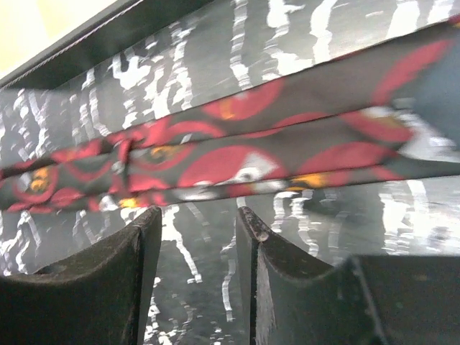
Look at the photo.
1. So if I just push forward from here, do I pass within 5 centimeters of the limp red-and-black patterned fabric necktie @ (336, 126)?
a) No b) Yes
a
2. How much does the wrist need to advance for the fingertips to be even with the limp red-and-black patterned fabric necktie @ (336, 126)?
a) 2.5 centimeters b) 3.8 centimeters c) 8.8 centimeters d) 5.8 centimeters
d
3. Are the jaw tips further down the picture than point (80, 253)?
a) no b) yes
a
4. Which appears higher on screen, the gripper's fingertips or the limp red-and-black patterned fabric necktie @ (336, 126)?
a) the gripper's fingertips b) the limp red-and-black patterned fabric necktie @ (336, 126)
b
